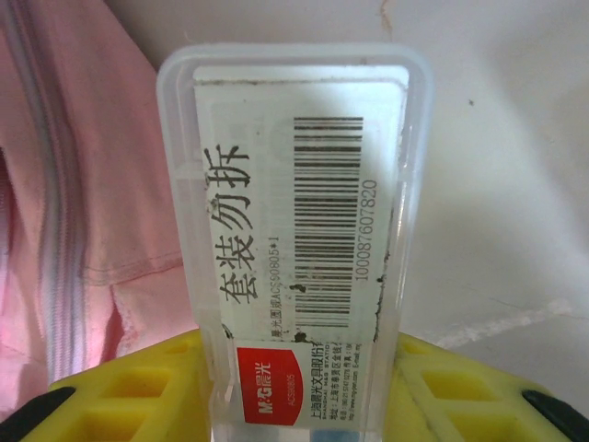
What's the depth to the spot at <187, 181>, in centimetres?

about 6.5cm

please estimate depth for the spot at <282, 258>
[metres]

about 0.067m

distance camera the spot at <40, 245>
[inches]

about 5.6in

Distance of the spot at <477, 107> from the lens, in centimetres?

about 13.1cm

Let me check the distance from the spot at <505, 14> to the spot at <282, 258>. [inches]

about 4.7in

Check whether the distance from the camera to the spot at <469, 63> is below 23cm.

yes

